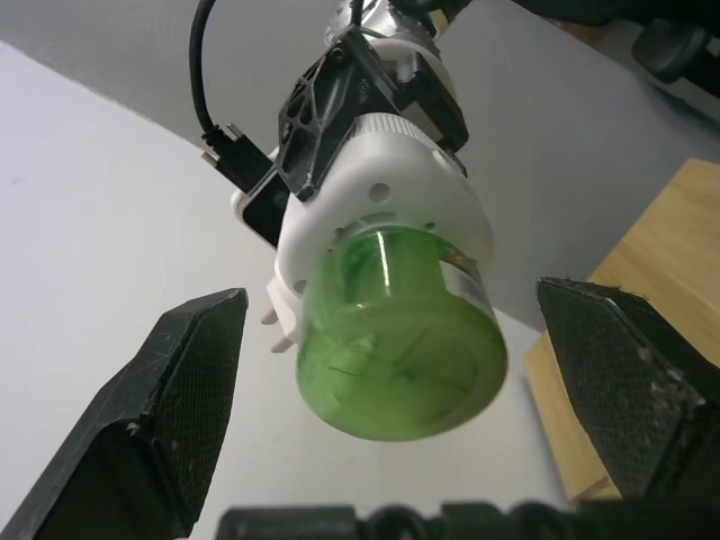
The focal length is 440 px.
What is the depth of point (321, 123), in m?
0.13
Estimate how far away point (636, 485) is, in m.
0.07
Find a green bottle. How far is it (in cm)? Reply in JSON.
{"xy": [403, 357], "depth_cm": 9.3}
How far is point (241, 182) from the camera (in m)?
0.20
